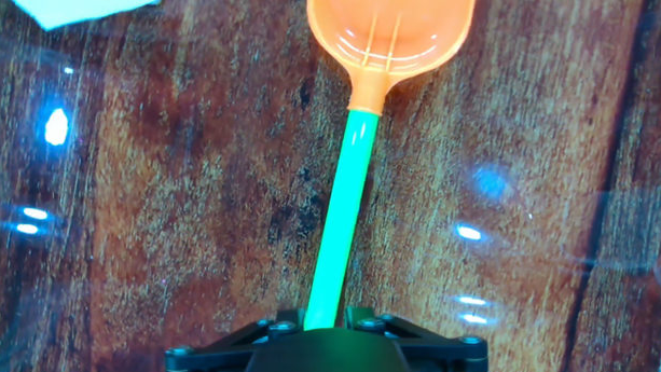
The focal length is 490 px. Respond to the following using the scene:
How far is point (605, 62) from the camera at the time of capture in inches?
12.83

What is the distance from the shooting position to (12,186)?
13.79 inches

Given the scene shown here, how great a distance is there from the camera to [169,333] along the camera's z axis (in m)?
0.345

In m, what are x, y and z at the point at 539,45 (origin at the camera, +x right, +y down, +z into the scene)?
(0.140, -0.094, 0.329)

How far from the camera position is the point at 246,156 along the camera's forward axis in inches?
13.45

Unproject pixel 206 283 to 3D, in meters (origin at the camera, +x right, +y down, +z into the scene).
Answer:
(-0.088, 0.069, 0.344)

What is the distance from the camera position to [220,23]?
341 mm

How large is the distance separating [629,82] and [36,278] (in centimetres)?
43.2

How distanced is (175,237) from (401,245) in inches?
6.27

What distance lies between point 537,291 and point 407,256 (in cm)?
9.1

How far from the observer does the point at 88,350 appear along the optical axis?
34.9 centimetres

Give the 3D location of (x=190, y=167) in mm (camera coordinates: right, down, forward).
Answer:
(-99, -13, 344)

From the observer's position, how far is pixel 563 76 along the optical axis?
32.9 centimetres

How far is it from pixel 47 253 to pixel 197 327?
0.120m

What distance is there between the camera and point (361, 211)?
1.106 feet

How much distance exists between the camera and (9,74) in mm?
350

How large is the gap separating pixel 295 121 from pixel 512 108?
14.7 cm

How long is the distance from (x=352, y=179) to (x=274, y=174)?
0.063 m
